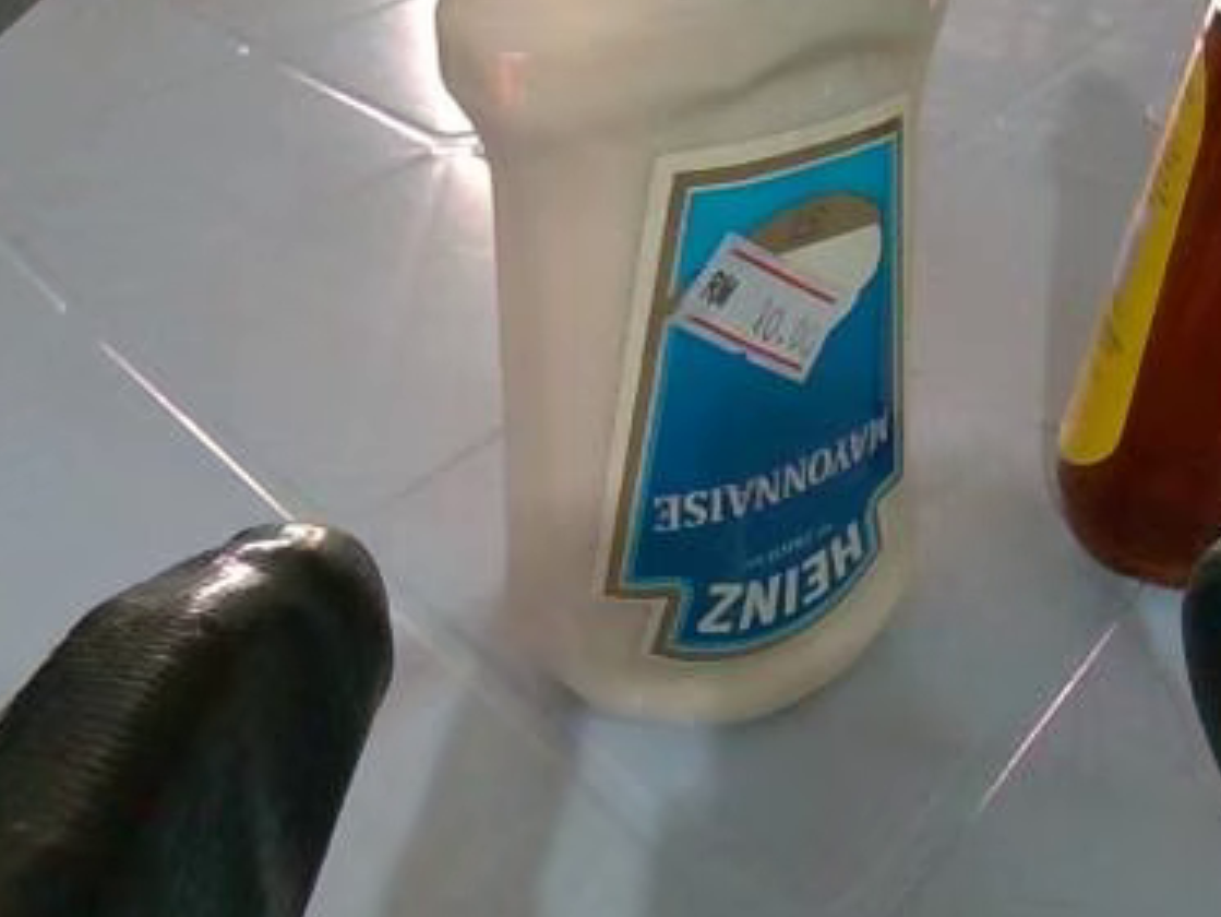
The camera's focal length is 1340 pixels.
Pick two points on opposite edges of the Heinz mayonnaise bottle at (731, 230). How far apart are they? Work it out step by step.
Physical size ~ 4.8 cm
Edge pixels: (495, 230), (908, 230)
Size in pixels = 908 - 495 = 413 px
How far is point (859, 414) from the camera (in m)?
0.164
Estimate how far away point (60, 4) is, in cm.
49.8
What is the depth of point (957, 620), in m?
0.209
